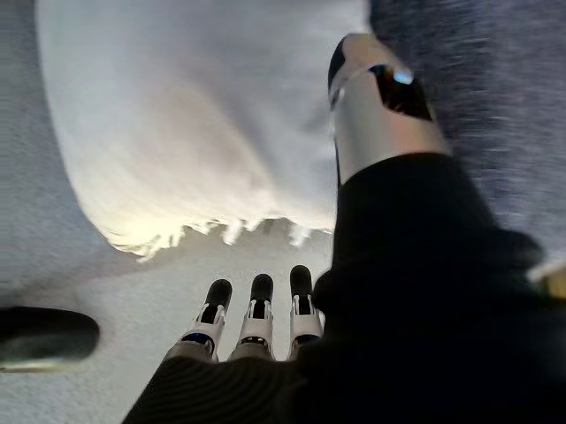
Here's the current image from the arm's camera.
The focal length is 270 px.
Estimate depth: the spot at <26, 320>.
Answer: Relative to the camera, the spot at <26, 320> sits at a depth of 25.4 cm.
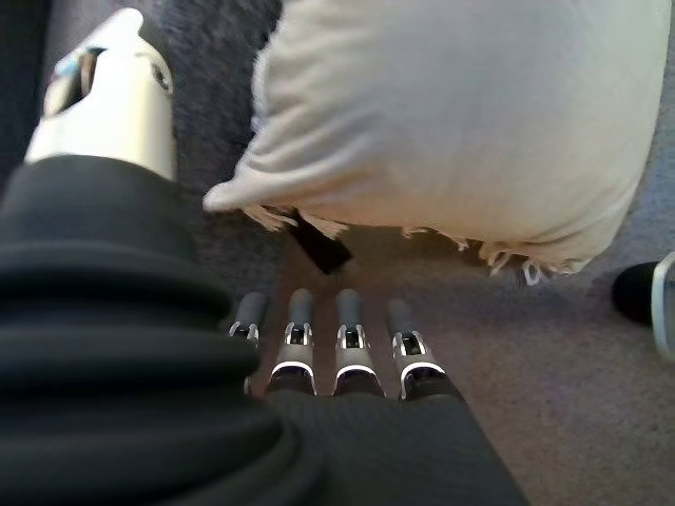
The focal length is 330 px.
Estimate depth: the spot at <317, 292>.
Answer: Relative to the camera, the spot at <317, 292> sits at a depth of 54.5 cm.
